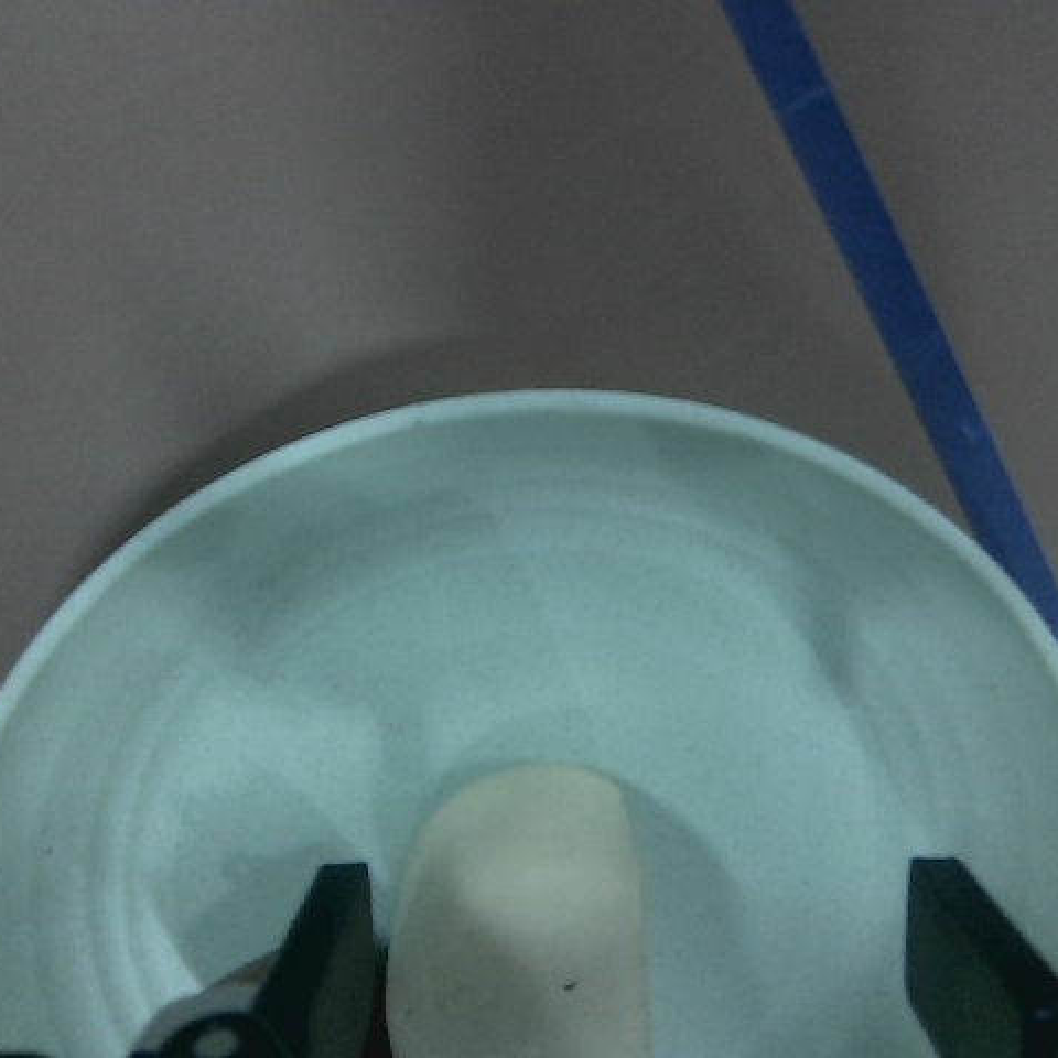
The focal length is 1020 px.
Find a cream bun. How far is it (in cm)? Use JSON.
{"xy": [516, 904], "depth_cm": 15.5}
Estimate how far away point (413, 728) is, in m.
0.18
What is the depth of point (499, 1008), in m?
0.15
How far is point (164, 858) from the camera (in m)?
0.18
